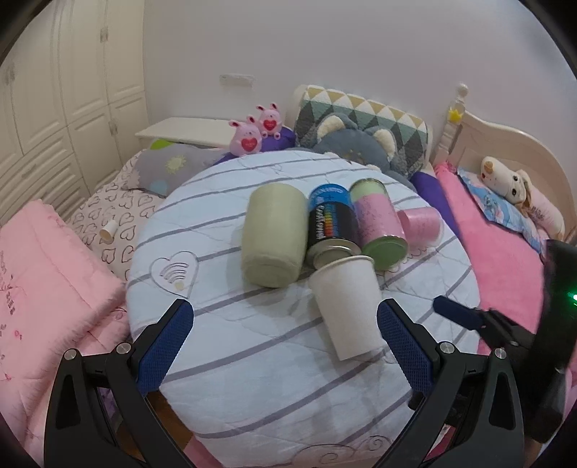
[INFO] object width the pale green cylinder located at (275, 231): 0.07 m
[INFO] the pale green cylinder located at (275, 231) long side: 0.12 m
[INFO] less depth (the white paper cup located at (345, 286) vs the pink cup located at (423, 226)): The white paper cup
